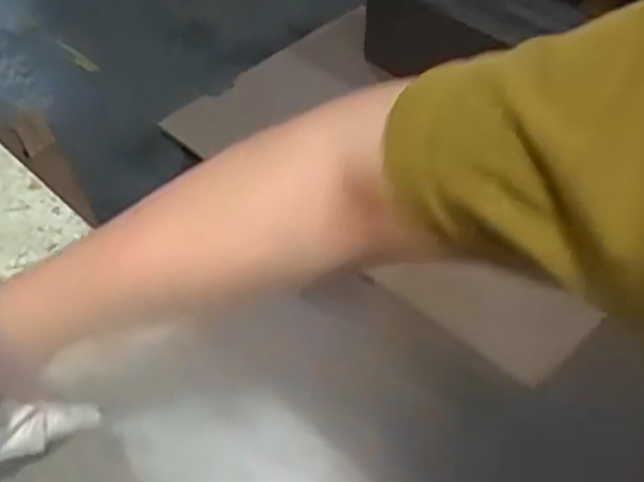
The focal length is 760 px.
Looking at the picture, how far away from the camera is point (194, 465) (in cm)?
49.5

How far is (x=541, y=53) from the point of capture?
0.269 metres

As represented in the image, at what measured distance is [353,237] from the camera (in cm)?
34.9

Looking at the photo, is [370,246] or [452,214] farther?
[370,246]

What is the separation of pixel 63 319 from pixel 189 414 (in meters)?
0.190

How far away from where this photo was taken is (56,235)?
2.193 feet

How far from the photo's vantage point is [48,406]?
413mm

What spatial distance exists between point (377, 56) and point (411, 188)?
2.433 meters

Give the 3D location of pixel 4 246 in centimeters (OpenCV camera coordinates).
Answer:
(-28.8, 0.5, 66.9)

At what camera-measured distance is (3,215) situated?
0.695 meters

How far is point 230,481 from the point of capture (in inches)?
18.92

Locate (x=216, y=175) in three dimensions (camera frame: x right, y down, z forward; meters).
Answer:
(-0.049, -0.030, 0.348)

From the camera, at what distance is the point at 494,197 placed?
0.866 ft

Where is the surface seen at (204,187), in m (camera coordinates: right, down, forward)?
(-0.055, -0.025, 0.352)

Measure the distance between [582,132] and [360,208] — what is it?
0.397 feet

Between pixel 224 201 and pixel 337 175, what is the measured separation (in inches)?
2.26

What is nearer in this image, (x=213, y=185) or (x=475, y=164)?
(x=475, y=164)

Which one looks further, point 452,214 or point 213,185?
point 213,185

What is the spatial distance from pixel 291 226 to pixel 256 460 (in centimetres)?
19.8

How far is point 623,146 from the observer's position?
0.224 metres

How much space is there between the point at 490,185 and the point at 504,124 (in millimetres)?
21
